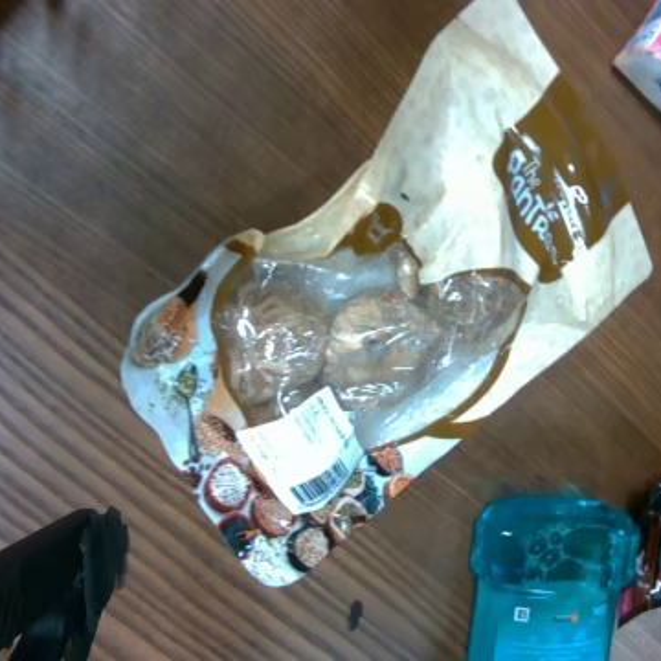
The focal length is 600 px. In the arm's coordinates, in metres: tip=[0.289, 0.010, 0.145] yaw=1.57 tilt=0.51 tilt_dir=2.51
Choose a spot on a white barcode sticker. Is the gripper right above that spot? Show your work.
White barcode sticker: pixel (305, 452)
Spot straight below the gripper: (298, 408)
Error right in the image ≈ 0.004 m
Error up in the image ≈ -0.018 m
Image right, in the arm's axes = (cos(yaw), sin(yaw)) = (cos(1.57), sin(1.57)) = (0.001, 1.000)
Image up, in the arm's axes = (-sin(yaw), cos(yaw)) = (-1.000, 0.001)
Move = error right × image right + error up × image up = 0.004 × (0.001, 1.000) + (-0.018) × (-1.000, 0.001) = (0.018, 0.004) m
Goal = tip + move = (0.289, 0.010) + (0.018, 0.004) = (0.307, 0.014) m
Distance to move = √(0.018² + 0.004²) = 0.018 m
Lined up (within 0.02 m)? 0.018 < 0.02, so yes
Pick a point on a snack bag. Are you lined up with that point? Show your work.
Snack bag: pixel (358, 327)
Spot straight below the gripper: (298, 408)
Error right in the image ≈ 0.022 m
Error up in the image ≈ 0.029 m
Image right, in the arm's axes = (cos(yaw), sin(yaw)) = (cos(1.57), sin(1.57)) = (0.001, 1.000)
Image up, in the arm's axes = (-sin(yaw), cos(yaw)) = (-1.000, 0.001)
Move = error right × image right + error up × image up = 0.022 × (0.001, 1.000) + 0.029 × (-1.000, 0.001) = (-0.029, 0.022) m
Goal = tip + move = (0.289, 0.010) + (-0.029, 0.022) = (0.260, 0.032) m
Distance to move = √((-0.029)² + 0.022²) = 0.036 m
Lined up (within 0.02 m)? 0.036 ≥ 0.02, so no
